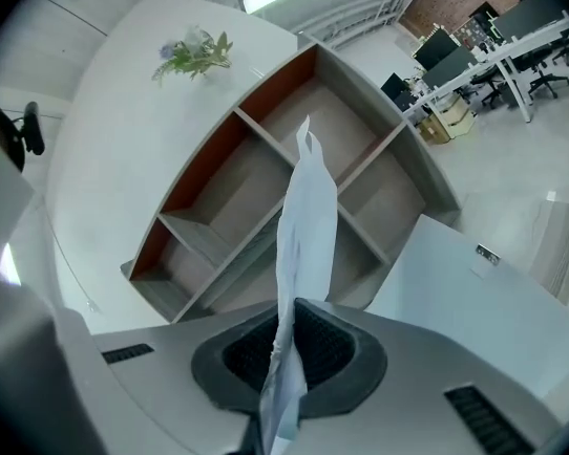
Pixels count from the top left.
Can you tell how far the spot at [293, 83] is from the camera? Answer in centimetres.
I'd estimate 32.8 cm.
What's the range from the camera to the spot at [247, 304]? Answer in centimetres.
That's 52.8 cm.
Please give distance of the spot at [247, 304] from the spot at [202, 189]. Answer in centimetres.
roughly 41.1 cm
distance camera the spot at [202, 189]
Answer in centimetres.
It's roughly 44.3 cm from the lens.
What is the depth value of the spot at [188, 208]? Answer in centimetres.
Approximately 45.3 cm.
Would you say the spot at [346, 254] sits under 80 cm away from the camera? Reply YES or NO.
YES
